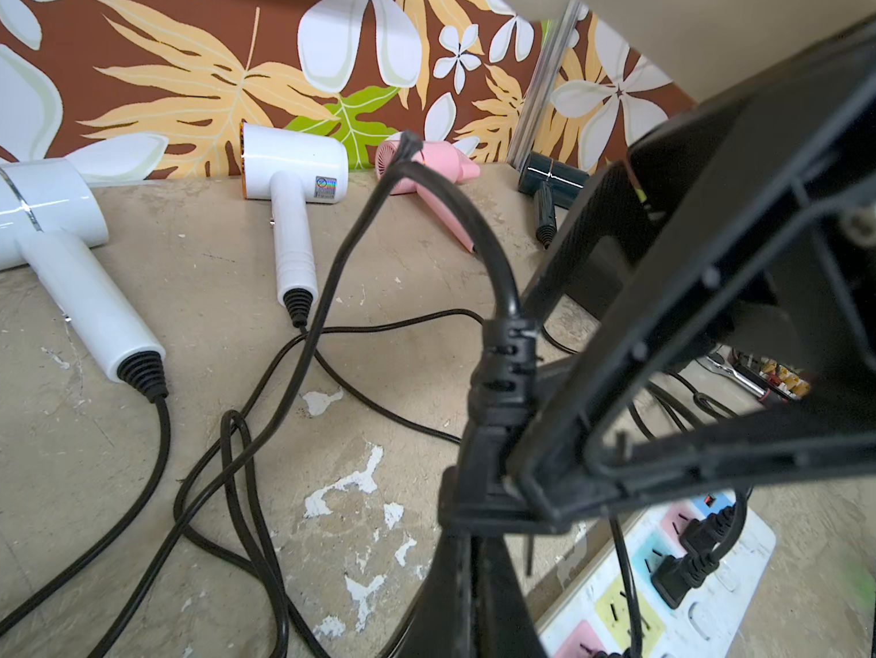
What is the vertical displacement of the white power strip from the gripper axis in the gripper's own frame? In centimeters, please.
16.0 cm down.
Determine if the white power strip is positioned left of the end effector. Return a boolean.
False
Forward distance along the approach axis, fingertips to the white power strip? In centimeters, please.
5.6 cm.
